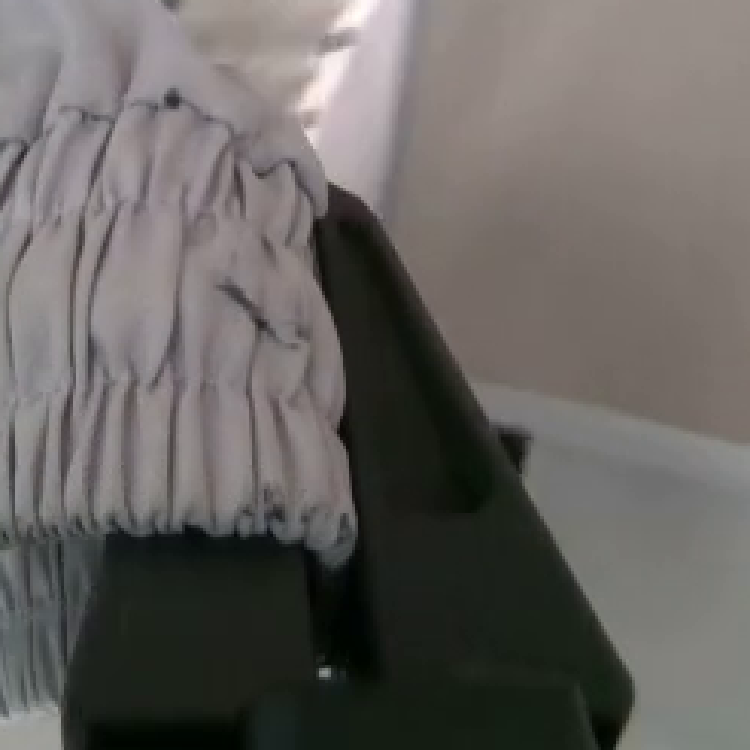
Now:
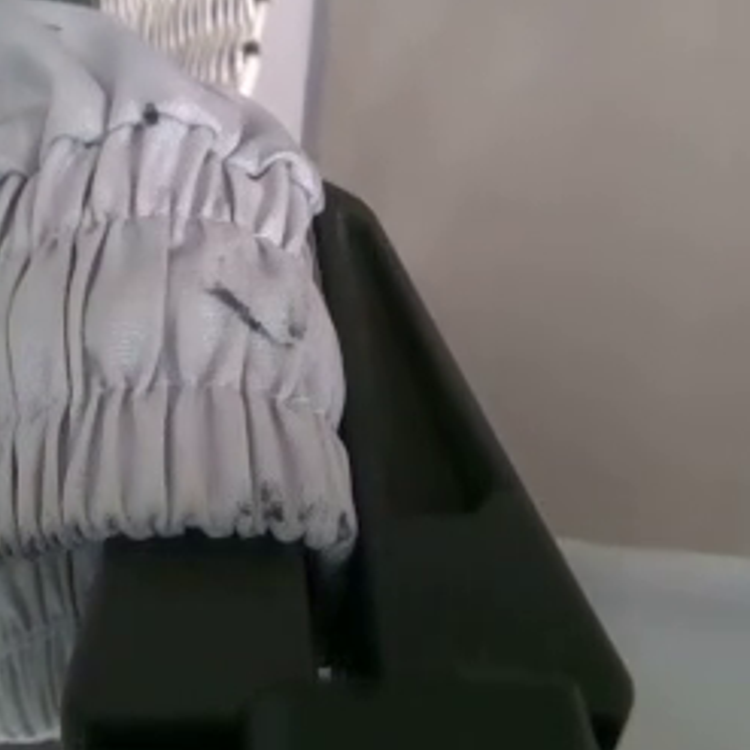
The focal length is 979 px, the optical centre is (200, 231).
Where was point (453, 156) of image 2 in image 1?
[584, 1]
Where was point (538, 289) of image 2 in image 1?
[666, 160]
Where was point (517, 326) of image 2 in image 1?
[637, 198]
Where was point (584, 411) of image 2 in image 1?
[701, 297]
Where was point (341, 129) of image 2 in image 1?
out of view
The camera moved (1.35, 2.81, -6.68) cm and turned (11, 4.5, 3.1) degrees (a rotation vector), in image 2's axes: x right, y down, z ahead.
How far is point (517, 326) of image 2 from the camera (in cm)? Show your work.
In image 1: (637, 198)
Lens distortion: small
Corrected for the turn = (637, 198) rotated by (-11, -4.5, -3.1) degrees = (554, 364)
Parallax in y = 364 - 326 = 38 px
Pixels from centre = 364 - 231 = 133 px
Depth = (focal length * move down - pixels from centre * move ahead) / parallax = (979 * 2.81 - 133 * (-6.68)) / 38 = (2750.99 - (-888.44)) / 38 = 3639.43 / 38 = 95.8 cm
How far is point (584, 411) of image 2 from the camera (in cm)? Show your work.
In image 1: (701, 297)
Lens distortion: small
Corrected for the turn = (701, 297) rotated by (-11, -4.5, -3.1) degrees = (628, 459)
Parallax in y = 459 - 411 = 48 px
Pixels from centre = 459 - 231 = 228 px
Depth = (focal length * move down - pixels from centre * move ahead) / parallax = (979 * 2.81 - 228 * (-6.68)) / 48 = (2750.99 - (-1523.04)) / 48 = 4274.03 / 48 = 89.0 cm
